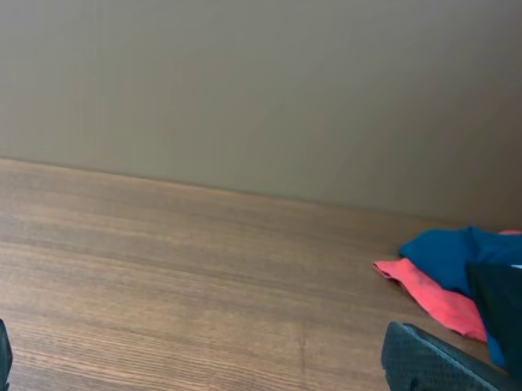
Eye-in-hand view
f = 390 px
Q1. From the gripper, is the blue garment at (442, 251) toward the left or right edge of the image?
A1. right

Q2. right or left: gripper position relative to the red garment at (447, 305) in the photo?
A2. left

